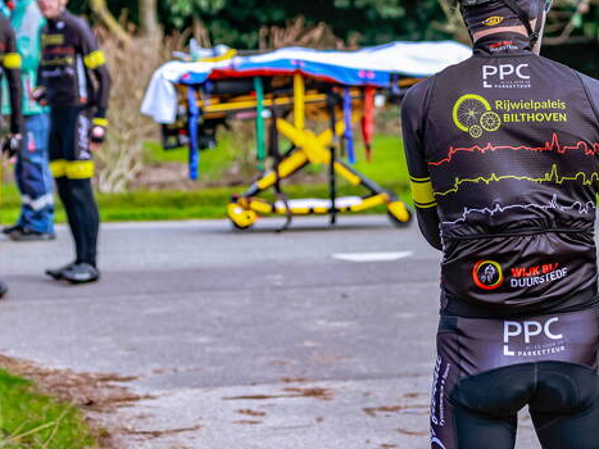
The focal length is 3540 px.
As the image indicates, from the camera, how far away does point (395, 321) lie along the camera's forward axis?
21.2m

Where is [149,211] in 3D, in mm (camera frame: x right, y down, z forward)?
(-1523, -137, 36041)

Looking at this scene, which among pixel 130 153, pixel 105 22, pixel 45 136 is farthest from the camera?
pixel 105 22

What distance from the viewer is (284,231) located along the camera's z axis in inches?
1263

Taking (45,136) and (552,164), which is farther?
(45,136)

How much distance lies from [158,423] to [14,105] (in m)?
7.35

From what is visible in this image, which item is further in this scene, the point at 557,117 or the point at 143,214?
the point at 143,214

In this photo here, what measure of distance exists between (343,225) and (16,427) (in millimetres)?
18603

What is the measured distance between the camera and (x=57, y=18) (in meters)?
24.3

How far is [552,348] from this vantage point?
24.7ft

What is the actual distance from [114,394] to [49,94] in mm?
7585

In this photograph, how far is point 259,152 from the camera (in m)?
31.4

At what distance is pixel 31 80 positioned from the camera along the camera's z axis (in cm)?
3060

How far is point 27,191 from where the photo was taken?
30.4 m

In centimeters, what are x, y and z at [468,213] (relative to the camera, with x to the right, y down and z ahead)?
(36, -2, 757)

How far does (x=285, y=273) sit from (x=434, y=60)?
659 cm

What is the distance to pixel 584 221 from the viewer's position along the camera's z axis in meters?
7.66

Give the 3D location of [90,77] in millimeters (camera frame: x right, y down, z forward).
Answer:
(-1434, -1008, 24366)

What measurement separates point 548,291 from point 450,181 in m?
0.32

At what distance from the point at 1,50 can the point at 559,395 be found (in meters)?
15.0

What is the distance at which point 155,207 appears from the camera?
36.8 metres

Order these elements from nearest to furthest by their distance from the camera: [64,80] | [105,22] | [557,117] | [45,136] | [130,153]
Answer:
[557,117] → [64,80] → [45,136] → [130,153] → [105,22]

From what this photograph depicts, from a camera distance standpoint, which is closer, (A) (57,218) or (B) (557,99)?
(B) (557,99)
